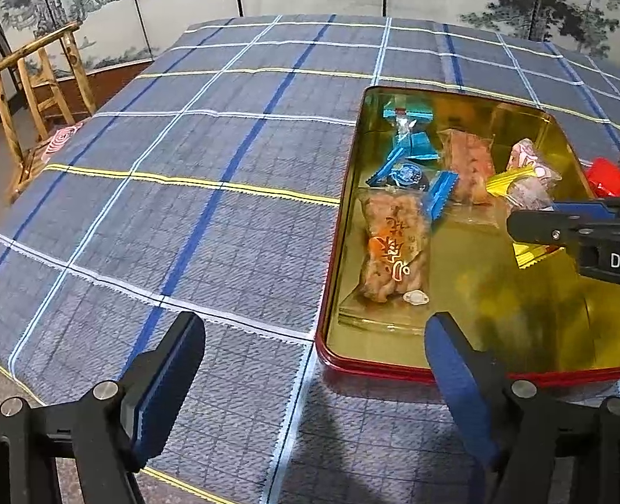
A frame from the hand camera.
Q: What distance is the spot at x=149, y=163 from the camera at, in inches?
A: Around 12.4 inches.
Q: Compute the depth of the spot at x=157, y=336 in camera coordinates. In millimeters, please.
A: Around 208 millimeters.
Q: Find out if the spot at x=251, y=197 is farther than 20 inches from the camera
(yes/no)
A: No.
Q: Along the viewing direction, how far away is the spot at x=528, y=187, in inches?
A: Around 7.2 inches.
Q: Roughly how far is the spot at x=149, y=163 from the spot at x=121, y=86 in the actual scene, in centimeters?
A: Around 148.1 centimeters.
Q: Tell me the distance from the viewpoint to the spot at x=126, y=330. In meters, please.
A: Around 0.210 meters.
